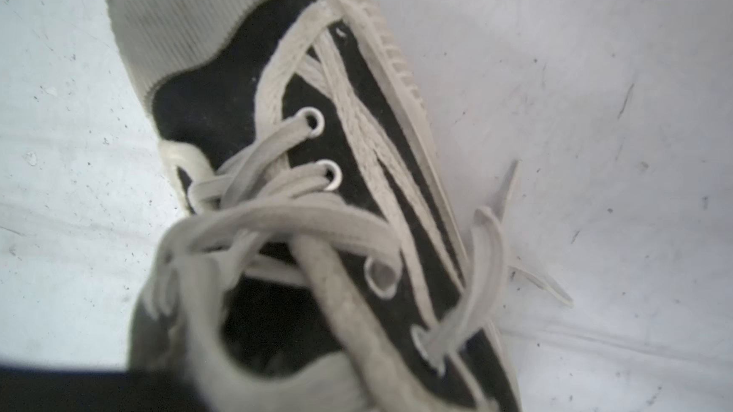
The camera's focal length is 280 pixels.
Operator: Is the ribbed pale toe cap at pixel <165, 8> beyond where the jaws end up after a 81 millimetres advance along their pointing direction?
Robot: no
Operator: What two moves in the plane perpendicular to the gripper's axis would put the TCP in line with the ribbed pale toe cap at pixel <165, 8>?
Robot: left 0.062 metres, up 0.095 metres
